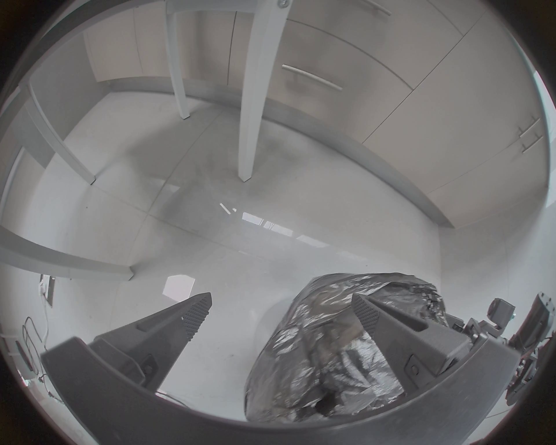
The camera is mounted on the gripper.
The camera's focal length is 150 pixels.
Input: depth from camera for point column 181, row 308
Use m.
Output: The camera is 0.066 m from point column 181, row 308.
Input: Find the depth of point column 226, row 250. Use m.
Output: It's about 0.320 m away.
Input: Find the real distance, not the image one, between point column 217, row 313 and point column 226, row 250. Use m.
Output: Approximately 0.138 m.
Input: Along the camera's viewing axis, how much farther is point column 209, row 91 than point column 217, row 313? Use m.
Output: I'd say 0.133 m.
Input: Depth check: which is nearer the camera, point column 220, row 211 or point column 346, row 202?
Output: Point column 220, row 211 is closer.
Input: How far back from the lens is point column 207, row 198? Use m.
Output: 0.343 m or so.
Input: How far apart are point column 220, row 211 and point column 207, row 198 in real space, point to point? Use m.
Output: It's about 0.049 m.
